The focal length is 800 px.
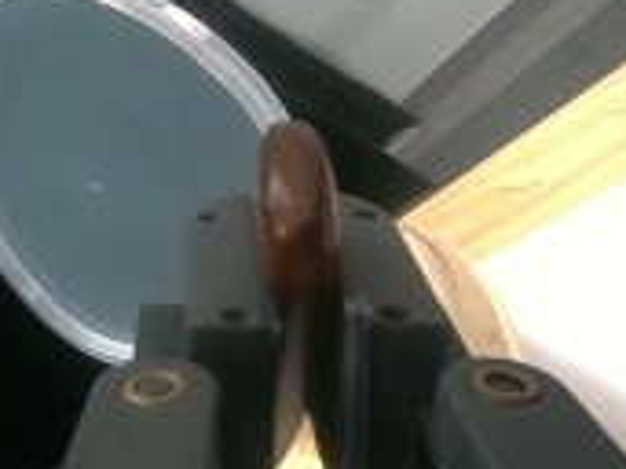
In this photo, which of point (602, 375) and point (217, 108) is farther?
point (602, 375)

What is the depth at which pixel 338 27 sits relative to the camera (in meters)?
1.938

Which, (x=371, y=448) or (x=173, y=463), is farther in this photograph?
(x=371, y=448)

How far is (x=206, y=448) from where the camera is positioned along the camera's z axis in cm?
6.4

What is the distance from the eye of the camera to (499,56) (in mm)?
1948

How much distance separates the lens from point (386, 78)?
6.765ft

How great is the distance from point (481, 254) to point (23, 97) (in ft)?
0.971

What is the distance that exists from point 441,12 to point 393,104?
29.5cm

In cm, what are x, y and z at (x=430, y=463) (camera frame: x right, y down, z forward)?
(1.1, 2.2, 7.9)

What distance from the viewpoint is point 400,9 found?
1.896 meters

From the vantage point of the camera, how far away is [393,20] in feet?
6.303

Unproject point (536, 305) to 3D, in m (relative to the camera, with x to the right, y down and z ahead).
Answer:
(0.102, 0.033, 0.387)

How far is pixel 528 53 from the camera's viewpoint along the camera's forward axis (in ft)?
6.074

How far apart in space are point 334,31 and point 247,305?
1.935 meters

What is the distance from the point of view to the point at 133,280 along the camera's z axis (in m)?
0.277

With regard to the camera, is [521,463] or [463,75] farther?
[463,75]

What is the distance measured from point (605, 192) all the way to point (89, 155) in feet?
0.795

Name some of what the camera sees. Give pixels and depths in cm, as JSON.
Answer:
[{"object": "spoon handle", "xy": [298, 214], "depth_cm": 9.1}, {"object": "lid", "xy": [104, 155], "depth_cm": 24.6}]
